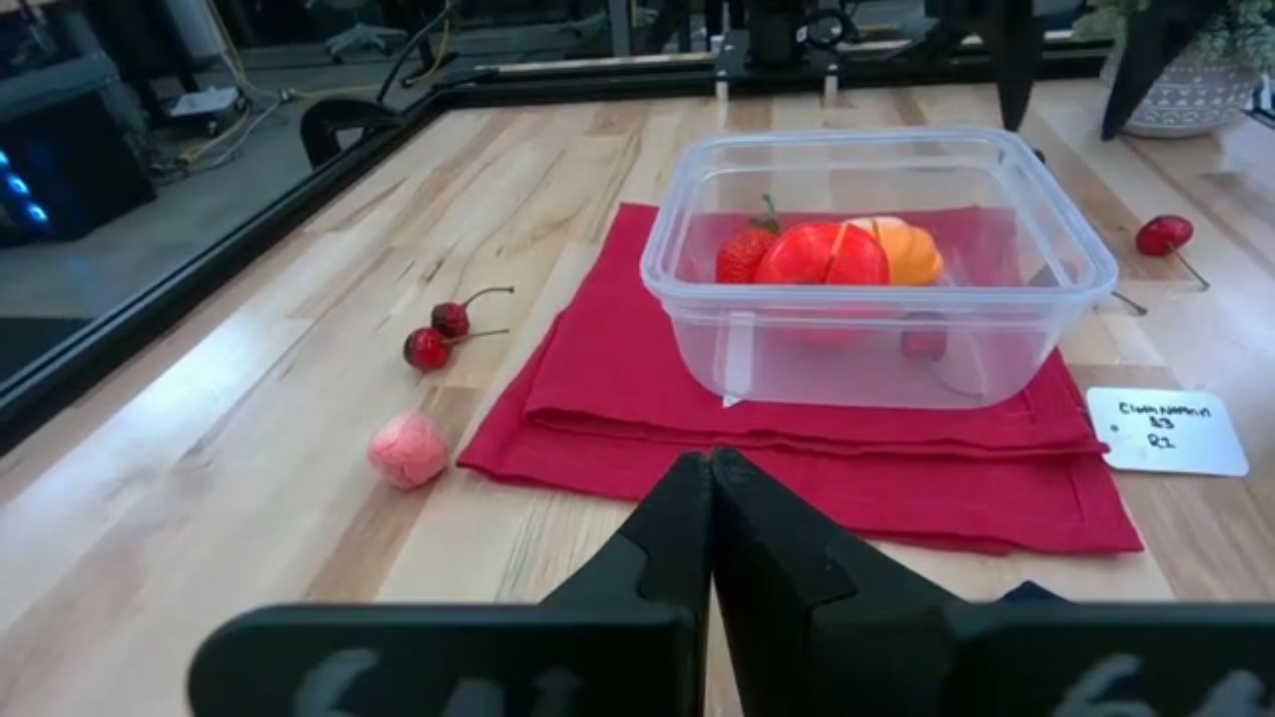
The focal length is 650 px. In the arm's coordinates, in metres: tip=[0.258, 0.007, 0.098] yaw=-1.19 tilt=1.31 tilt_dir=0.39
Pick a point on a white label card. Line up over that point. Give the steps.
White label card: pixel (1166, 429)
Spot straight below the gripper: below the image
Gap right in the image ≈ 0.194 m
Gap up in the image ≈ 0.117 m
Image right, in the arm's axes = (cos(yaw), sin(yaw)) = (cos(-1.19), sin(-1.19)) = (0.372, -0.928)
Image up, in the arm's axes = (-sin(yaw), cos(yaw)) = (0.928, 0.372)
Move = gap right * image right + gap up * image up = 0.194 * (0.372, -0.928) + 0.117 * (0.928, 0.372) = (0.181, -0.137) m
New position = tip + move = (0.258, 0.007) + (0.181, -0.137) = (0.439, -0.130) m
Length of the move = sqrt(0.181^2 + (-0.137)^2) = 0.227 m
Lined up before the move (within 0.02 m)? 0.227 >= 0.02, so no
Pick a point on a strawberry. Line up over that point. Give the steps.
Strawberry: pixel (746, 247)
Spot straight below the gripper: below the image
Gap right in the image ≈ 0.039 m
Gap up in the image ≈ 0.238 m
Image right, in the arm's axes = (cos(yaw), sin(yaw)) = (cos(-1.19), sin(-1.19)) = (0.372, -0.928)
Image up, in the arm's axes = (-sin(yaw), cos(yaw)) = (0.928, 0.372)
Move = gap right * image right + gap up * image up = 0.039 * (0.372, -0.928) + 0.238 * (0.928, 0.372) = (0.235, 0.052) m
New position = tip + move = (0.258, 0.007) + (0.235, 0.052) = (0.493, 0.059) m
Length of the move = sqrt(0.235^2 + 0.052^2) = 0.241 m
Lined up before the move (within 0.02 m)? 0.241 >= 0.02, so no
